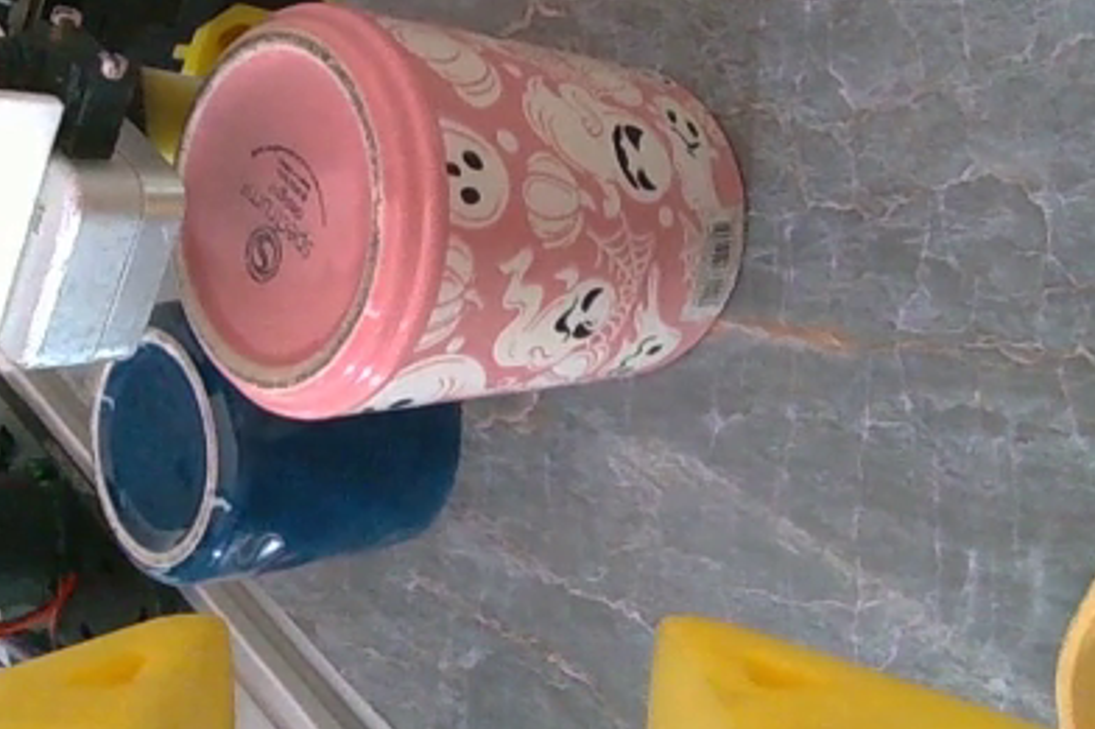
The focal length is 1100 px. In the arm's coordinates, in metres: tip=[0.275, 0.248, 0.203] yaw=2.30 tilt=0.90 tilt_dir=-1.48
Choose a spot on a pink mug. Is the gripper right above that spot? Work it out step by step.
Pink mug: at (456, 249)
Where the gripper would land: (1086, 447)
Error right in the image ≈ -0.076 m
Error up in the image ≈ 0.040 m
Image right, in the arm's axes = (cos(yaw), sin(yaw)) = (cos(2.30), sin(2.30)) = (-0.666, 0.746)
Image up, in the arm's axes = (-sin(yaw), cos(yaw)) = (-0.746, -0.666)
Move = error right × image right + error up × image up = -0.076 × (-0.666, 0.746) + 0.040 × (-0.746, -0.666) = (0.021, -0.083) m
Target = tip + move = (0.275, 0.248) + (0.021, -0.083) = (0.296, 0.165) m
Length of the move = √(0.021² + (-0.083)²) = 0.086 m
Lined up (within 0.02 m)? 0.086 ≥ 0.02, so no
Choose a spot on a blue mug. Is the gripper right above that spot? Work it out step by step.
Blue mug: at (277, 459)
Where the gripper would land: (1086, 447)
Error right in the image ≈ -0.180 m
Error up in the image ≈ -0.014 m
Image right, in the arm's axes = (cos(yaw), sin(yaw)) = (cos(2.30), sin(2.30)) = (-0.666, 0.746)
Image up, in the arm's axes = (-sin(yaw), cos(yaw)) = (-0.746, -0.666)
Move = error right × image right + error up × image up = -0.180 × (-0.666, 0.746) + (-0.014) × (-0.746, -0.666) = (0.130, -0.125) m
Target = tip + move = (0.275, 0.248) + (0.130, -0.125) = (0.405, 0.123) m
Length of the move = √(0.130² + (-0.125)²) = 0.180 m
Lined up (within 0.02 m)? 0.180 ≥ 0.02, so no
